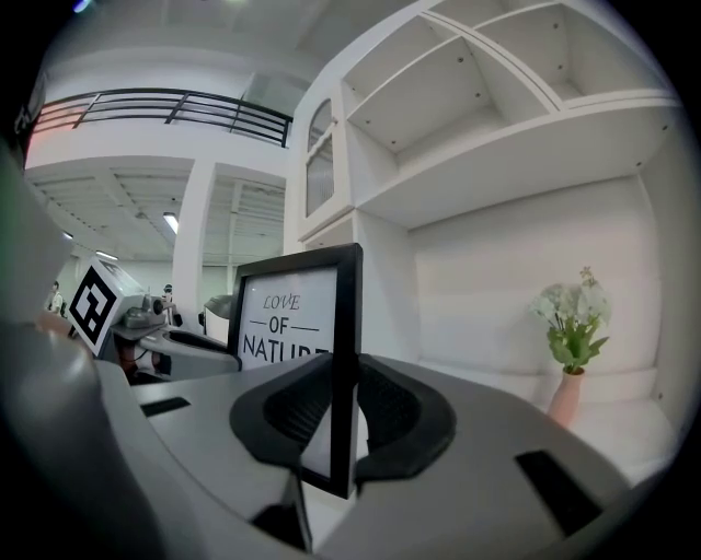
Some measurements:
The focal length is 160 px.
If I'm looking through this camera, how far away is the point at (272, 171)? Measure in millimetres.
around 1620 mm
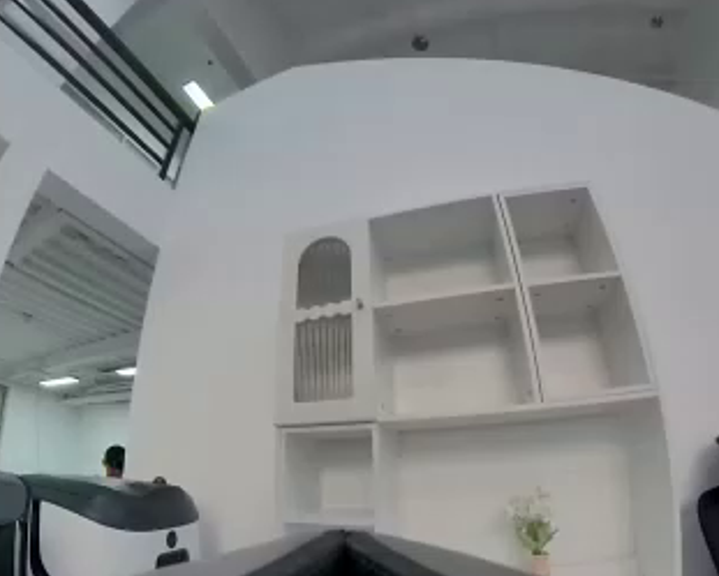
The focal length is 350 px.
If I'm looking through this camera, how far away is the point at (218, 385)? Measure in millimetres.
around 1320 mm
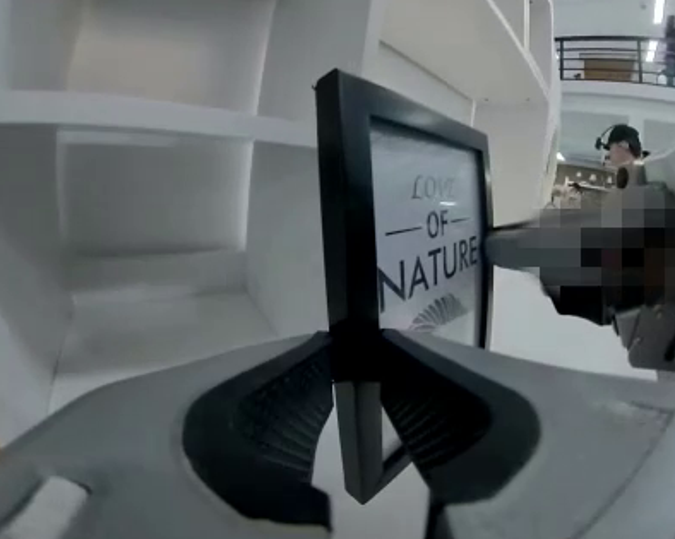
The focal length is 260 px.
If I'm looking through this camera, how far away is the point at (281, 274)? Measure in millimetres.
around 310 mm
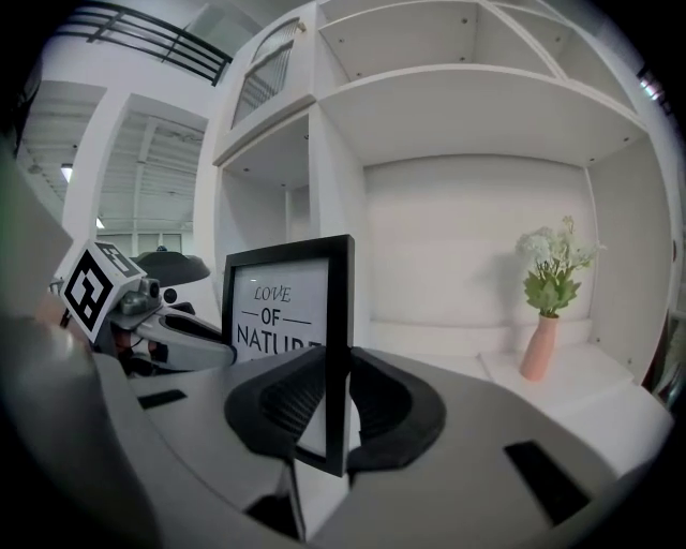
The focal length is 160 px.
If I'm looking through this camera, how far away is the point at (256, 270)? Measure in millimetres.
around 141 mm
